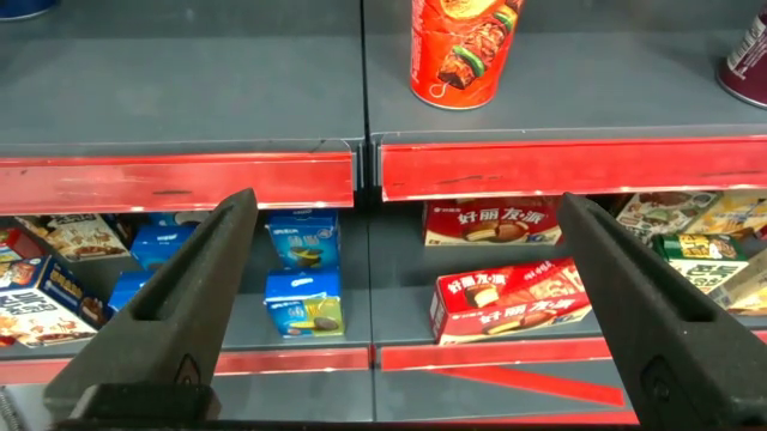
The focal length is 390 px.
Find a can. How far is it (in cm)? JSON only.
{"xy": [464, 29], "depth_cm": 24.3}
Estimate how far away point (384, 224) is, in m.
0.746
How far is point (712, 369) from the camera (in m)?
0.067
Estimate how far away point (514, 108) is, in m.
0.290
